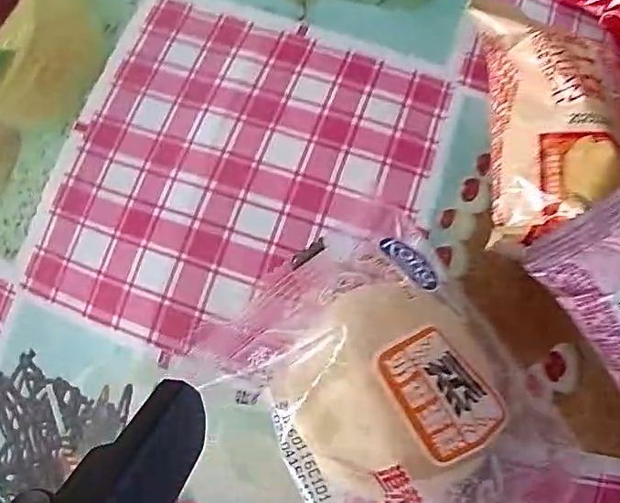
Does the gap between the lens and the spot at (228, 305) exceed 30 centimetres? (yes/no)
no
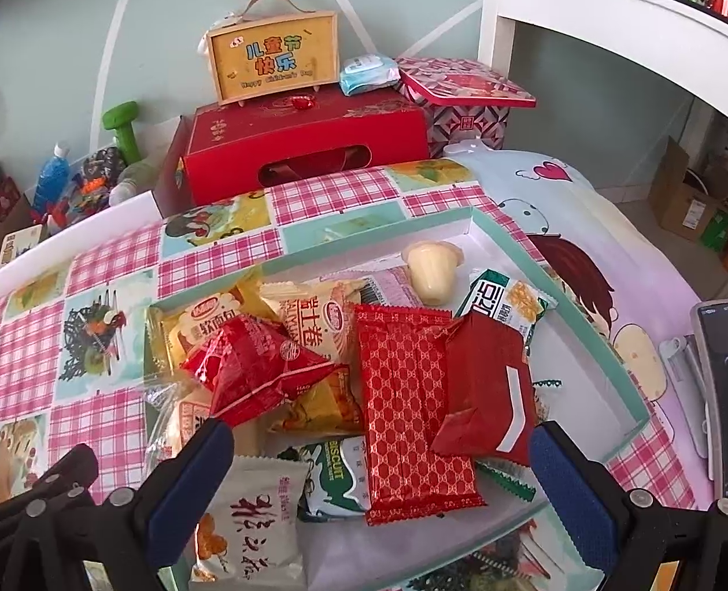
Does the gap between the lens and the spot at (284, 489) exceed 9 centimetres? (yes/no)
yes
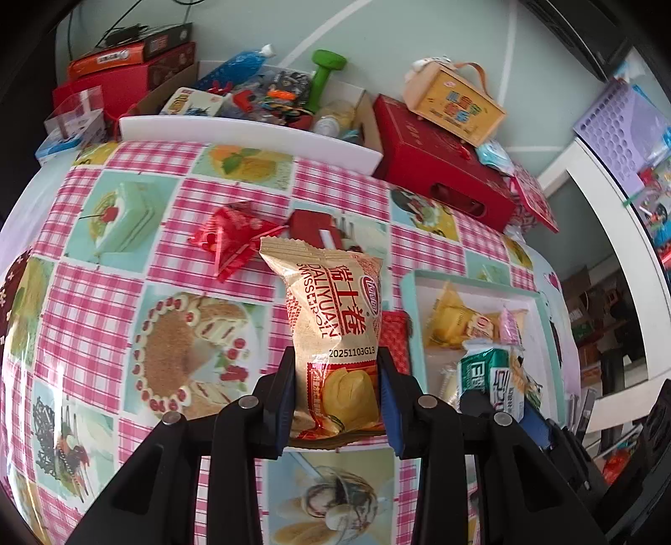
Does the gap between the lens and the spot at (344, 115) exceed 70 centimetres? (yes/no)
no
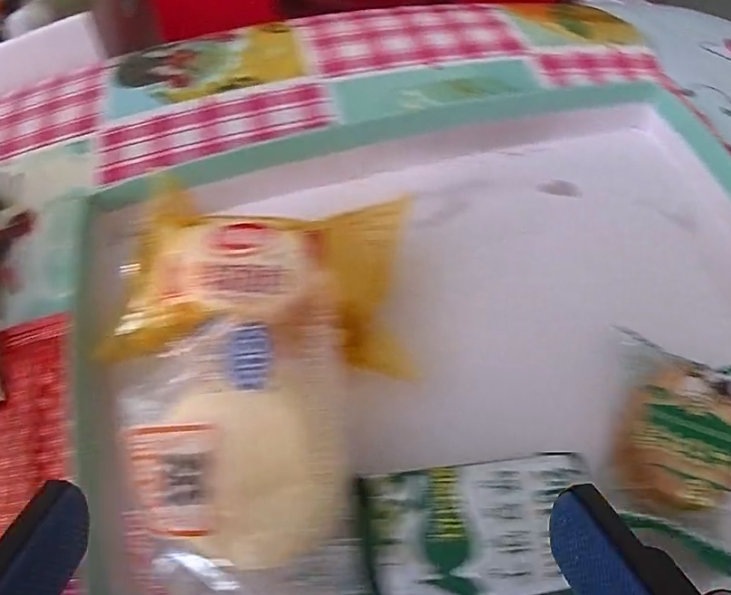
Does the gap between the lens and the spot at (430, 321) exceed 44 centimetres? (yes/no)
no
